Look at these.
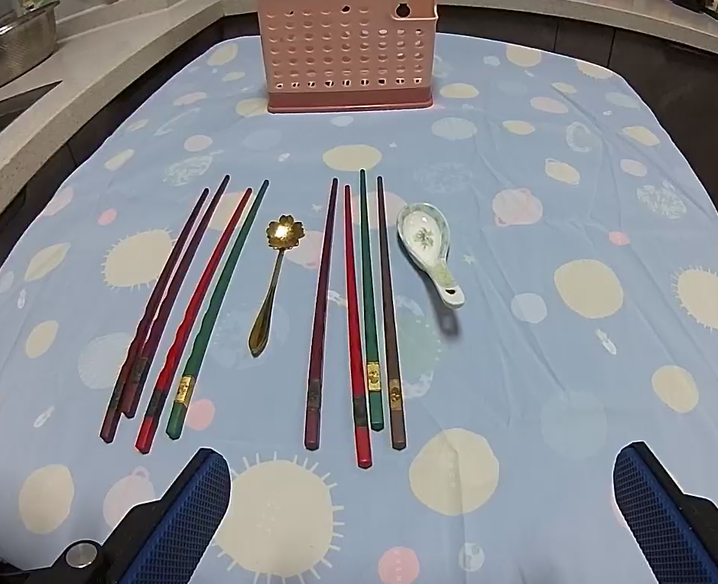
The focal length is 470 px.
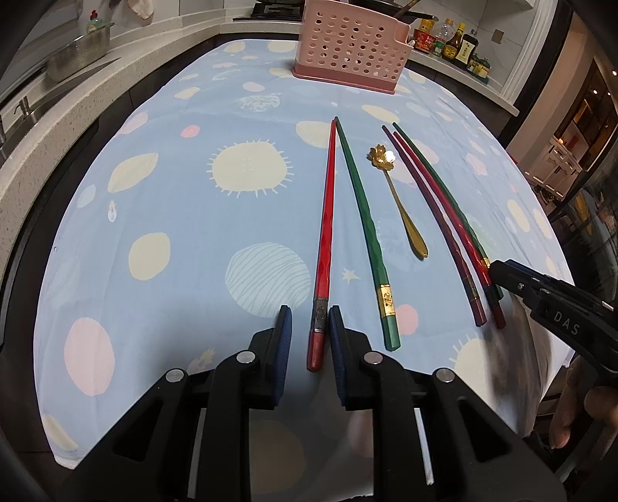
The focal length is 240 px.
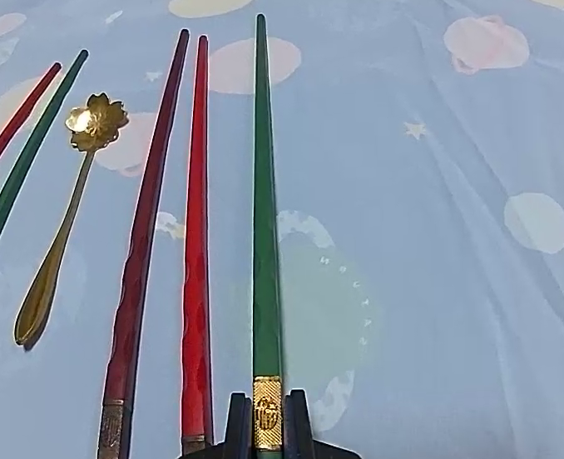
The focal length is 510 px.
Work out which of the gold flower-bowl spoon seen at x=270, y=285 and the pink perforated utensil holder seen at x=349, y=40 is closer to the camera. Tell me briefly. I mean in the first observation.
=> The gold flower-bowl spoon is closer.
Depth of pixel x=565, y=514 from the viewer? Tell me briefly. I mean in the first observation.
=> Depth: 197 mm.
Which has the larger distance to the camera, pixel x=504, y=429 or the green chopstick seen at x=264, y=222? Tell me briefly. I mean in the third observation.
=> The green chopstick seen at x=264, y=222.
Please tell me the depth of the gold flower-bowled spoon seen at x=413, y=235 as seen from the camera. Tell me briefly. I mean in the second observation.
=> Somewhere near 165 mm.
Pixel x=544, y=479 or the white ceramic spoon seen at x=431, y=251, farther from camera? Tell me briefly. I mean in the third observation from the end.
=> Probably the white ceramic spoon seen at x=431, y=251.
